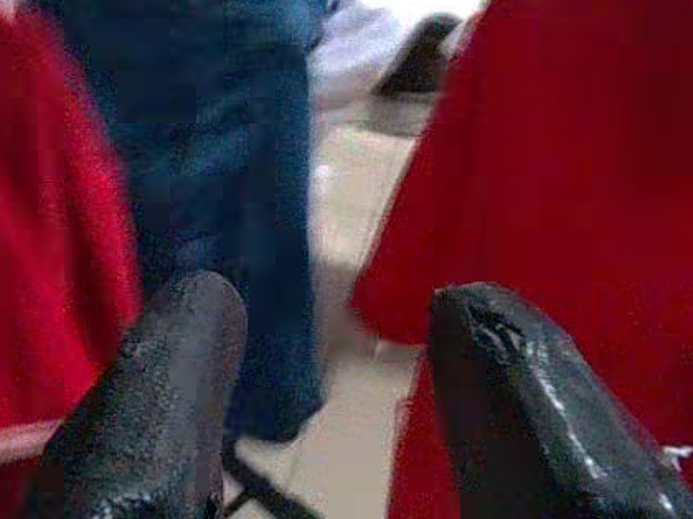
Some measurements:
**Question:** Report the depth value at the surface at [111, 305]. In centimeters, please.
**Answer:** Approximately 35.1 centimetres

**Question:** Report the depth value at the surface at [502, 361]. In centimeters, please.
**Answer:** Approximately 7.6 centimetres

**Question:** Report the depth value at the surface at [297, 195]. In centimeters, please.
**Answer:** Approximately 53.9 centimetres

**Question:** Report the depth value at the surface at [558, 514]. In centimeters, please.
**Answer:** Approximately 6.4 centimetres

